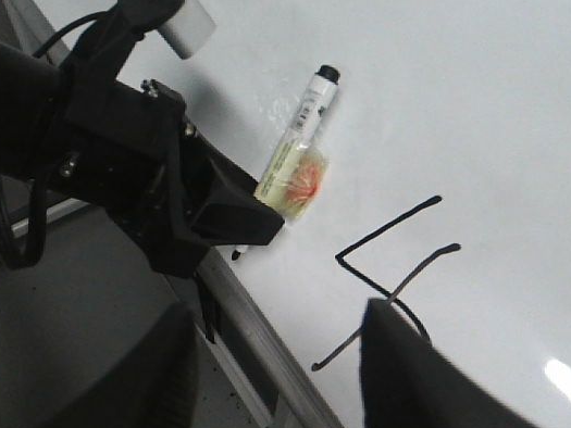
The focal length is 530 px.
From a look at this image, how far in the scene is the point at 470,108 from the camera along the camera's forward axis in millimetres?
282

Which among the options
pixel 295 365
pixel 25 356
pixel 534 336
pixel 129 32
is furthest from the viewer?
pixel 25 356

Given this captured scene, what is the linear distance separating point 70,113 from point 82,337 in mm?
1153

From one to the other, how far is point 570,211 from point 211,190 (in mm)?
171

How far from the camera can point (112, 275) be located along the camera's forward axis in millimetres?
1336

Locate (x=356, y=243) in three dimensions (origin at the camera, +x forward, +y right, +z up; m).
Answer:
(0.309, 0.041, -0.017)

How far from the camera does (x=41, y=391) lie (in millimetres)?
1189

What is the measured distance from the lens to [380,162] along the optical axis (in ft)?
1.003

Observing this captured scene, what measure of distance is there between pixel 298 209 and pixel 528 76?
145 millimetres

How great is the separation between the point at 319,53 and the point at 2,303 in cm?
122.6

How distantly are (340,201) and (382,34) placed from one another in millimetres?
101

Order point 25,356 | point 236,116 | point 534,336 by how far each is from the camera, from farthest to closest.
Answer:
point 25,356 > point 236,116 > point 534,336

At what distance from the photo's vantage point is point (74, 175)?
0.794 feet

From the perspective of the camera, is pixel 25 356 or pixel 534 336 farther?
pixel 25 356

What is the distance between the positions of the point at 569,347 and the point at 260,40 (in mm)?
255

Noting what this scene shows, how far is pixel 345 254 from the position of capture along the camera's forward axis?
312 millimetres

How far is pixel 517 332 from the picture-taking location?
26.4 centimetres

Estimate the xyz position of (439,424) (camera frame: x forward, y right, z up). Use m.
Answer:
(0.070, 0.020, -0.027)

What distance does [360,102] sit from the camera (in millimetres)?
315

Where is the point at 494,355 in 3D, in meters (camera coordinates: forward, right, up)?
(0.268, 0.103, -0.070)

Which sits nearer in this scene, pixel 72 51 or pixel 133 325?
pixel 72 51

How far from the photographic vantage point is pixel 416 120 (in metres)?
0.297

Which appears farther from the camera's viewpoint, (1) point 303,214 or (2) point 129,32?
(1) point 303,214
